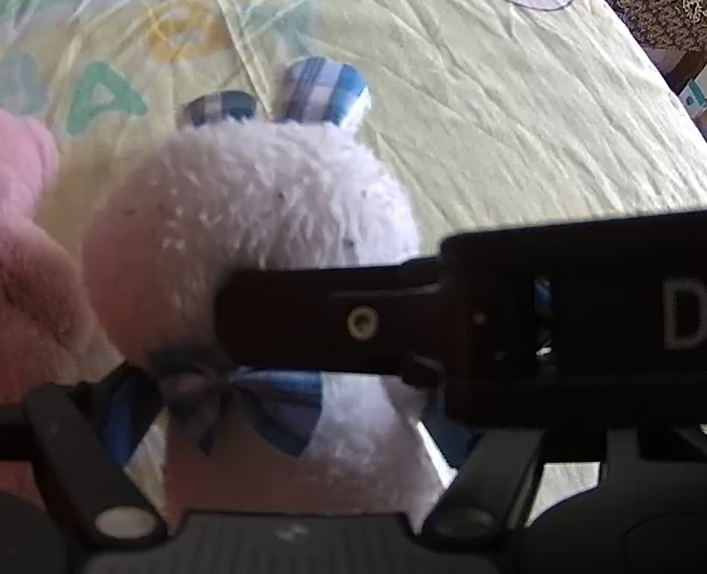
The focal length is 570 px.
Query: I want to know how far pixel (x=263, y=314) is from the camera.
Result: Around 8.8 cm.
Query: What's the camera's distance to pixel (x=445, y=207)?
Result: Around 21.2 cm.
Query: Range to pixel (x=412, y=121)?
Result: Around 22.4 cm.
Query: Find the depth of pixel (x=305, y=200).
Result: Around 9.6 cm.
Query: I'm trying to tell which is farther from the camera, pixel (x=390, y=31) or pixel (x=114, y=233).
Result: Pixel (x=390, y=31).
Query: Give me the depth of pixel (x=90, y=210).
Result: Around 19.1 cm.
